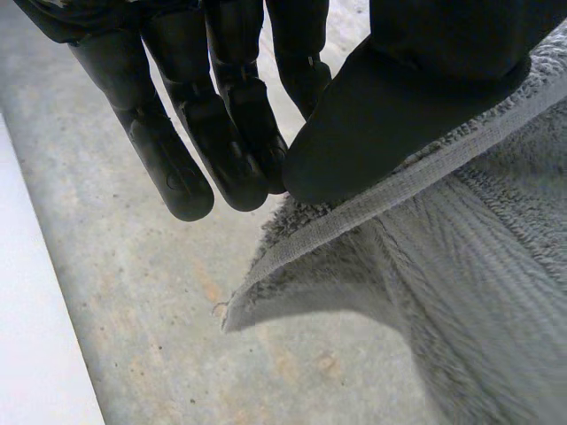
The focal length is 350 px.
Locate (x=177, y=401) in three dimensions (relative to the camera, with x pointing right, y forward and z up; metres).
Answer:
(-0.156, 0.505, -0.273)

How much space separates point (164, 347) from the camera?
53.6 centimetres

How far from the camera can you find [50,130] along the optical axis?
726mm

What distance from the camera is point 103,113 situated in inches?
28.53

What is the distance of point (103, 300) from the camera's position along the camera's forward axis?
575mm

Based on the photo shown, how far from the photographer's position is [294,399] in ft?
1.605

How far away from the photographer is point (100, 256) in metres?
0.605

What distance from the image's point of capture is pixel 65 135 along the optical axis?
28.22 inches

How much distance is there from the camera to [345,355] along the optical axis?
1.652 ft

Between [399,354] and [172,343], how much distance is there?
0.341 meters

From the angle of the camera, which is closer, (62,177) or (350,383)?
(350,383)

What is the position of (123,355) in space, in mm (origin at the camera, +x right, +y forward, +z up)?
(-250, 538, -218)

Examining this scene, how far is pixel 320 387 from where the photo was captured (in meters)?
0.492

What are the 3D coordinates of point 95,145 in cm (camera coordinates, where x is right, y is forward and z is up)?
(-38.2, 69.7, 14.1)

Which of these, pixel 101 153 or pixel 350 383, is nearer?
pixel 350 383

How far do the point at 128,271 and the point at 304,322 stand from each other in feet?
1.017

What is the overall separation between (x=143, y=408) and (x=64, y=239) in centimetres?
33.0

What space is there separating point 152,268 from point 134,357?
0.140m

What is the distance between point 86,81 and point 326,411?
31.75 inches

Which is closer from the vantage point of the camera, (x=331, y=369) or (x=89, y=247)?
(x=331, y=369)

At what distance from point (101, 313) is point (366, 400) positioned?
0.433m
